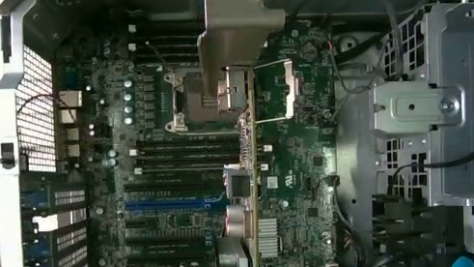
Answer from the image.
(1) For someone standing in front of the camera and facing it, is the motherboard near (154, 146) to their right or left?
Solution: right
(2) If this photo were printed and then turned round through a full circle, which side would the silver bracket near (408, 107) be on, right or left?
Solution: right
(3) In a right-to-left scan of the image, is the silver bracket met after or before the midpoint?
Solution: before
